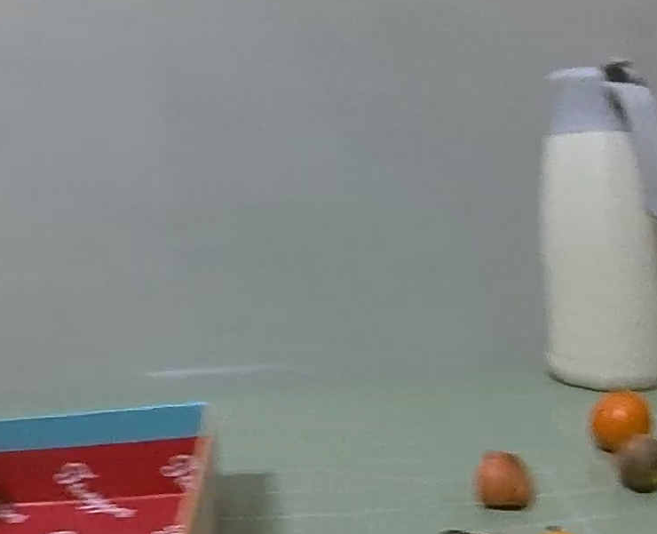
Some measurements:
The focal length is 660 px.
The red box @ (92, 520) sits 344 mm from the camera.
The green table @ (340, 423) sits 496 mm from the camera.
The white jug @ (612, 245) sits 494 mm from the camera.
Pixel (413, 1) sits 624 mm from the camera.
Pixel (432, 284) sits 640 mm from the camera.
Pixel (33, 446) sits 367 mm from the camera.
